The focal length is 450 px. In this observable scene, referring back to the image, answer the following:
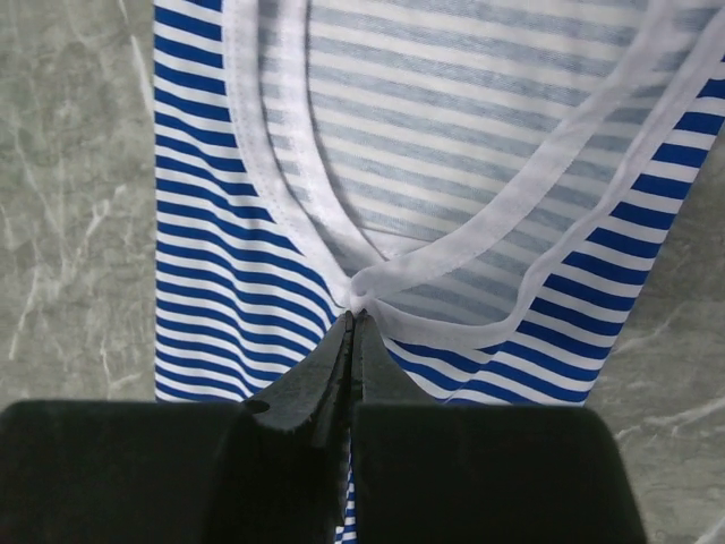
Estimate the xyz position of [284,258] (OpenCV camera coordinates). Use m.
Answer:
(-0.036, -0.005, 0.185)

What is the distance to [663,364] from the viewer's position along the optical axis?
160mm

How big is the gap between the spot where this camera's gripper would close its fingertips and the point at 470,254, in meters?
0.05

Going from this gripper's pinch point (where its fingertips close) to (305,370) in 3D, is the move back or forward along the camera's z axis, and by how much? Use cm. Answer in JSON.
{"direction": "back", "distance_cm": 5.4}

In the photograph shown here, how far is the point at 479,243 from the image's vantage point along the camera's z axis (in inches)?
6.33

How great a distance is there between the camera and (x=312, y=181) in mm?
173

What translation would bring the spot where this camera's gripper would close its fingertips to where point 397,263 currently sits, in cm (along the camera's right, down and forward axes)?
(1.5, -2.1, 2.2)

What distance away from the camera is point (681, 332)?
155mm

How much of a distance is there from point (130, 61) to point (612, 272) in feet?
0.69

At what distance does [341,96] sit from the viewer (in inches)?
6.37

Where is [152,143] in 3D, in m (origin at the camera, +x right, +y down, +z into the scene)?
(-0.099, -0.057, 0.199)

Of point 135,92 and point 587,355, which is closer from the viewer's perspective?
point 587,355

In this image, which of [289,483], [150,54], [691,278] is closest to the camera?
[289,483]

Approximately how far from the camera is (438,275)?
0.17m

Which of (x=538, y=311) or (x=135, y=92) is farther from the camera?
(x=135, y=92)

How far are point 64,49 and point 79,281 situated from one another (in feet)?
0.38

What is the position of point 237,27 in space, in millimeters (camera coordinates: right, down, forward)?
(-48, -86, 156)

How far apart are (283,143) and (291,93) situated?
18mm

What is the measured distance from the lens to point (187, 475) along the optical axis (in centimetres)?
3.0

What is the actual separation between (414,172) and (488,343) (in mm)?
71

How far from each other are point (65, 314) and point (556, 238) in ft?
0.87

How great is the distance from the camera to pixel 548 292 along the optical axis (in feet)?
0.52

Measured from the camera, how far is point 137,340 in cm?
24.2

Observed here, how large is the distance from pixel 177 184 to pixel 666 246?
0.612 feet

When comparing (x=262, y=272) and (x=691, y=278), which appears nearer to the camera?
(x=691, y=278)

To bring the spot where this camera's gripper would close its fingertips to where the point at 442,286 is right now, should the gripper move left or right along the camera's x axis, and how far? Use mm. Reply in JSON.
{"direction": "right", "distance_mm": 32}

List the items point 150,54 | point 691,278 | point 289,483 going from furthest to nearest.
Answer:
point 150,54 → point 691,278 → point 289,483
